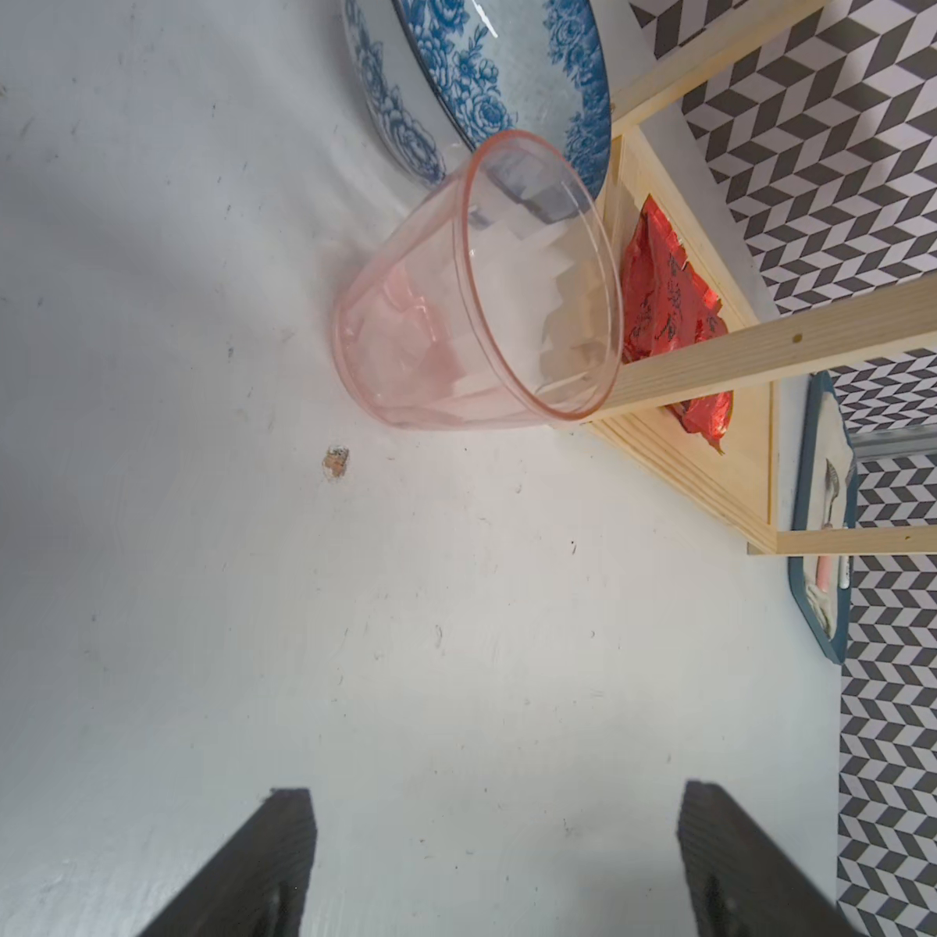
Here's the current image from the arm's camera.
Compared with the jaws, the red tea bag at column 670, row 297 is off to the right.
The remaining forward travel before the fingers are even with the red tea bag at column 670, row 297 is 24 cm.
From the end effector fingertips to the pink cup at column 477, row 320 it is 10 cm.
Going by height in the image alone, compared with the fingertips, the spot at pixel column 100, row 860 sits lower.
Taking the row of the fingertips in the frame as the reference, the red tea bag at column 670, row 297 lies above it.
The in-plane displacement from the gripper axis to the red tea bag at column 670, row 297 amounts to 11 cm to the right and 5 cm up.
